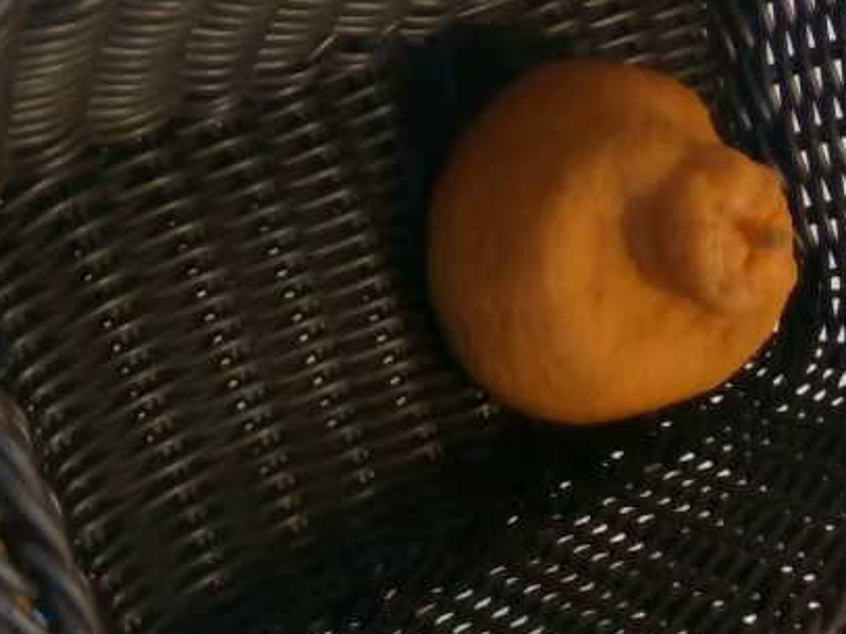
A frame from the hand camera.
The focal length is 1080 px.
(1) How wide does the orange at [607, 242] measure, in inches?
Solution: 2.5in
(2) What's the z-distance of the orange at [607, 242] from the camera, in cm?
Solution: 17.4cm
